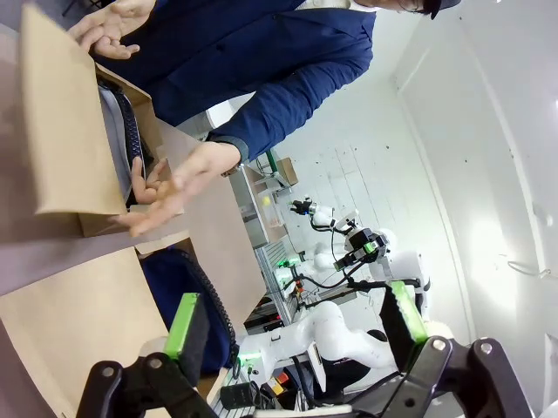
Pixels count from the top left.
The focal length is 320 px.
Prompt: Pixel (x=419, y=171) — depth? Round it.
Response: Estimated at 317 cm.

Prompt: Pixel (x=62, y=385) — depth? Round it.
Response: Estimated at 19 cm.

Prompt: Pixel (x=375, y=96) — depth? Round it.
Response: Estimated at 329 cm.

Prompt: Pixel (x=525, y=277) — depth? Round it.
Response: Estimated at 190 cm.

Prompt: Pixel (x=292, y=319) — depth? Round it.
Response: Estimated at 212 cm.

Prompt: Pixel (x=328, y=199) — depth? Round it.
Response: Estimated at 333 cm.

